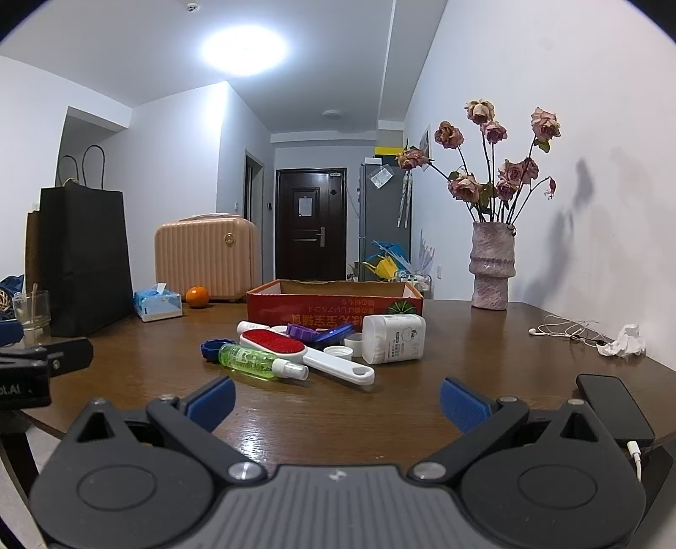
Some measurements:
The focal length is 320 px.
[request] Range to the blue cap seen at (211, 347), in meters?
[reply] approximately 0.439 m
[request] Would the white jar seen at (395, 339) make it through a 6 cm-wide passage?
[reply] no
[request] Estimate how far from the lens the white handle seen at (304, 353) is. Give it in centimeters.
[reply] approximately 41.2 cm
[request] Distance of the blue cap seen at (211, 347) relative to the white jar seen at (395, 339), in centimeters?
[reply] approximately 26.8 cm
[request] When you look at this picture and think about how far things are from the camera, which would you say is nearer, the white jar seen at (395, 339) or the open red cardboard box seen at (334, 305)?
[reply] the white jar
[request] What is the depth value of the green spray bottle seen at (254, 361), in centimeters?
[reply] approximately 37.6 cm
